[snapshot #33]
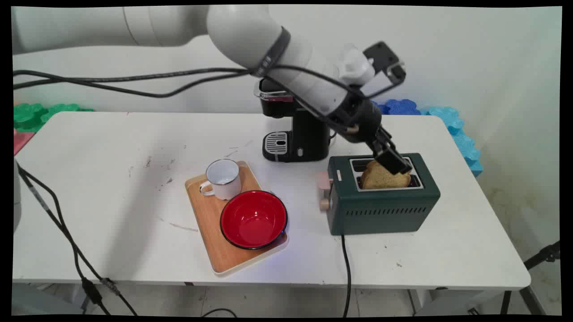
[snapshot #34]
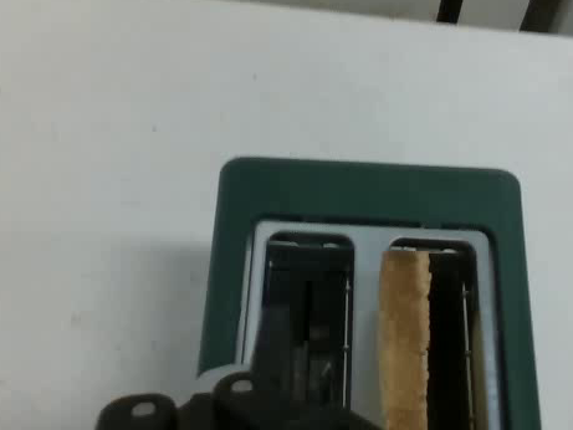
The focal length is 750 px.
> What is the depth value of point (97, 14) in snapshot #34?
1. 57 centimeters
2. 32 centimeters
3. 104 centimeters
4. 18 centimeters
1. 57 centimeters
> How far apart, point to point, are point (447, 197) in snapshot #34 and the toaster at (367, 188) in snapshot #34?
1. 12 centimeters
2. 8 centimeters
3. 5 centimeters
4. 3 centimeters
4. 3 centimeters
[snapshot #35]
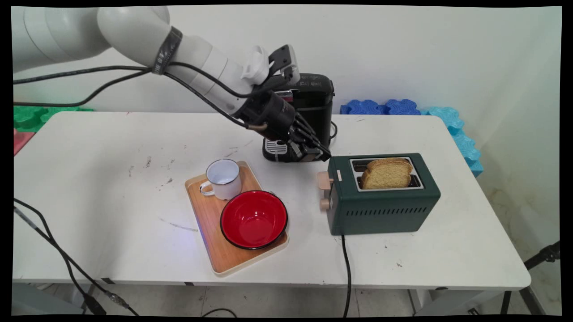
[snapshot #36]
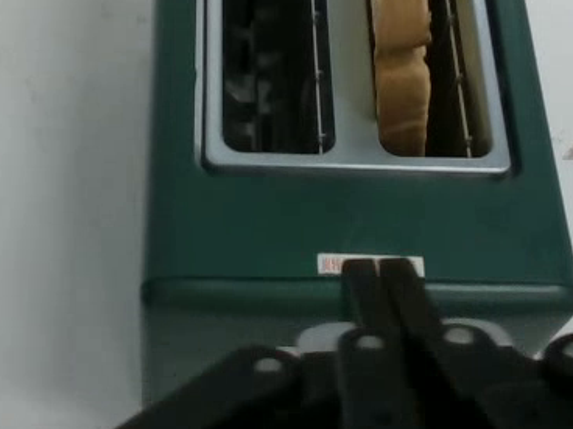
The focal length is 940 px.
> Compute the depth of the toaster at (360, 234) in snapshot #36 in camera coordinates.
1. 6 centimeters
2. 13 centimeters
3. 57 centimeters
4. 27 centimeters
4. 27 centimeters
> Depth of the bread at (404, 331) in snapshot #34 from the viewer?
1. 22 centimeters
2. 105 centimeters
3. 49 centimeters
1. 22 centimeters
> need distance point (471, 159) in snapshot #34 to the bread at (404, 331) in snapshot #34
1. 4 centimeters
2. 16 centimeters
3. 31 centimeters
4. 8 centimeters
3. 31 centimeters
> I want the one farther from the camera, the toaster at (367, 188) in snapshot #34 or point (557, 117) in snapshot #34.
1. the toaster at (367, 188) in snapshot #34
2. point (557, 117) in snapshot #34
2. point (557, 117) in snapshot #34
